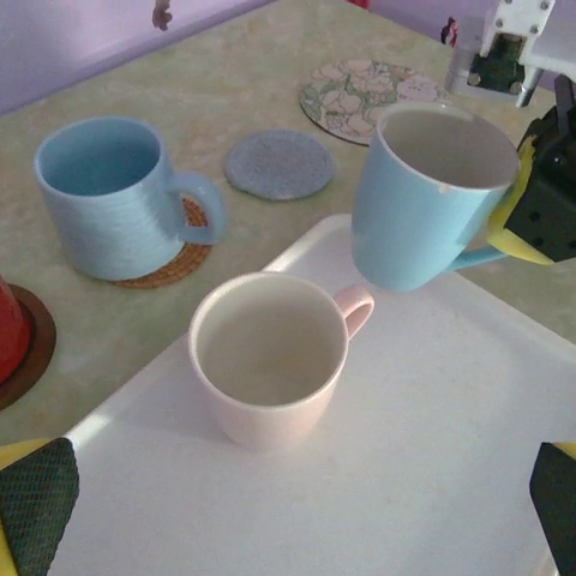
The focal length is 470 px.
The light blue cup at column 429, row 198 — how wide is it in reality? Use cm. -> About 7.4 cm
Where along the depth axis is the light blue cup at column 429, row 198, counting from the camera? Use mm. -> About 245 mm
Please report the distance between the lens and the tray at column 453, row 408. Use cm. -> About 33.0 cm
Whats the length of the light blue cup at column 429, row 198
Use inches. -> About 4.5 in
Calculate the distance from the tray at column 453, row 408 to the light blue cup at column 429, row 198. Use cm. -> About 16.2 cm
